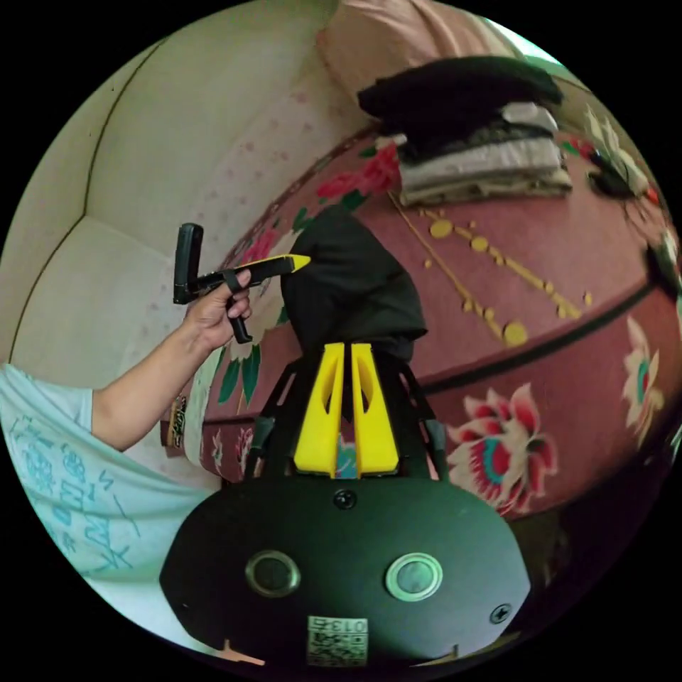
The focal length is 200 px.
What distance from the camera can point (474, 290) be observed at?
289mm

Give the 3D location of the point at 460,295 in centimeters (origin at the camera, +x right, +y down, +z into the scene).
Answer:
(20.5, -8.7, 30.3)

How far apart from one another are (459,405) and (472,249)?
287 millimetres

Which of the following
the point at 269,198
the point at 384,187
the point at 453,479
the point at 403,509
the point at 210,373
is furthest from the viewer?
the point at 269,198

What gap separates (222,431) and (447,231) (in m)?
0.978

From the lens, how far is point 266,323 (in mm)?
700

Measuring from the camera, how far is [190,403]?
101.7 centimetres

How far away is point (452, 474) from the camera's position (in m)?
0.229

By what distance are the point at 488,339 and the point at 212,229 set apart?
2.496 meters

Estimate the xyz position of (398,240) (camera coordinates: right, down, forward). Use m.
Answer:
(0.136, -0.257, 0.436)

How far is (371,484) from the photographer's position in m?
0.048

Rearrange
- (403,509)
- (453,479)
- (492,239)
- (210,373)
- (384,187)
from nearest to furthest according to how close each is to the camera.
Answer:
1. (403,509)
2. (453,479)
3. (492,239)
4. (384,187)
5. (210,373)

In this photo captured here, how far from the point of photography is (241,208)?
1552 mm

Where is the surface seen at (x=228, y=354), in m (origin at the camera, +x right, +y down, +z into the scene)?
(-0.542, 0.043, 0.855)

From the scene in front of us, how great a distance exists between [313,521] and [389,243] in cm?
52.4

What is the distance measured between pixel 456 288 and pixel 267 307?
2.157 feet

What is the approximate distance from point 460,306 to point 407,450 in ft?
1.027

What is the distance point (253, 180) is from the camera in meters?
1.341

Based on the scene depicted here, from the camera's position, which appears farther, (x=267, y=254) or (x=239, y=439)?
(x=267, y=254)

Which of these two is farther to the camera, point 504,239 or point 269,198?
point 269,198

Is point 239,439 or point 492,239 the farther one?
point 239,439

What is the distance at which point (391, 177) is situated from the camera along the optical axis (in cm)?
55.6

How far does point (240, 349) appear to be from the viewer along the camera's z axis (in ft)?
2.558
